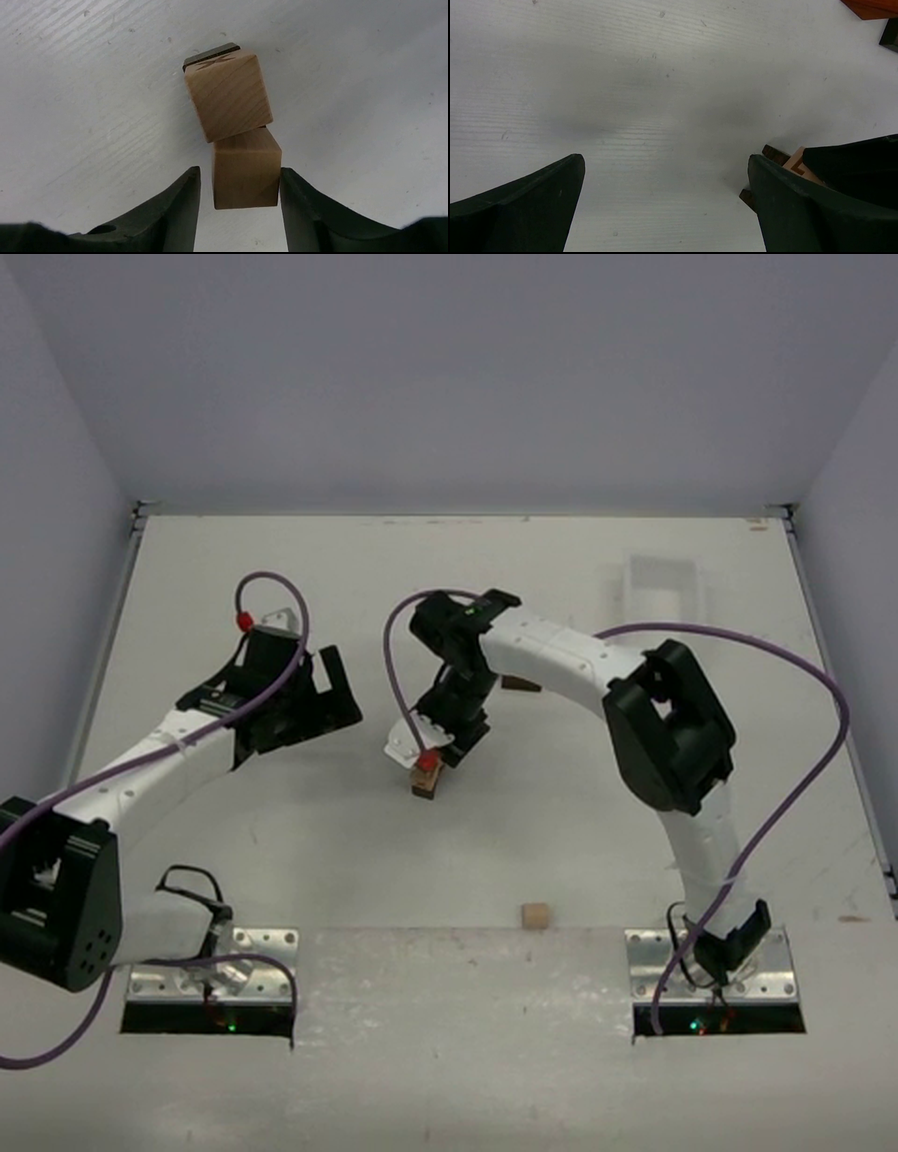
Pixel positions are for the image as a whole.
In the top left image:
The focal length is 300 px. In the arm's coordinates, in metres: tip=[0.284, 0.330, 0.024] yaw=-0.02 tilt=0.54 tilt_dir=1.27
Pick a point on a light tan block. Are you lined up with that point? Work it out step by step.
Light tan block: at (246, 181)
Going straight down, the gripper lands at: (242, 162)
Offset right in the picture ≈ -0.001 m
Offset up in the picture ≈ 0.000 m
Picture right, in the arm's axes = (cos(yaw), sin(yaw)) = (cos(-0.02), sin(-0.02)) = (1.000, -0.020)
Picture up, in the arm's axes = (-sin(yaw), cos(yaw)) = (0.020, 1.000)
Move = offset right × picture right + offset up × picture up = -0.001 × (1.000, -0.020) + 0.000 × (0.020, 1.000) = (-0.001, 0.000) m
Target = tip + move = (0.284, 0.330) + (-0.001, 0.000) = (0.283, 0.330) m
Distance to move = √((-0.001)² + 0.000²) = 0.001 m
Lined up (within 0.02 m)? 0.001 < 0.02, so yes
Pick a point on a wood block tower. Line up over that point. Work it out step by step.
Wood block tower: at (228, 93)
Going straight down, the gripper lands at: (242, 162)
Offset right in the picture ≈ -0.009 m
Offset up in the picture ≈ 0.041 m
Picture right, in the arm's axes = (cos(yaw), sin(yaw)) = (cos(-0.02), sin(-0.02)) = (1.000, -0.020)
Picture up, in the arm's axes = (-sin(yaw), cos(yaw)) = (0.020, 1.000)
Move = offset right × picture right + offset up × picture up = -0.009 × (1.000, -0.020) + 0.041 × (0.020, 1.000) = (-0.008, 0.041) m
Target = tip + move = (0.284, 0.330) + (-0.008, 0.041) = (0.276, 0.371) m
Distance to move = √((-0.008)² + 0.041²) = 0.042 m
Lined up before the move (within 0.02 m)? 0.042 ≥ 0.02, so no
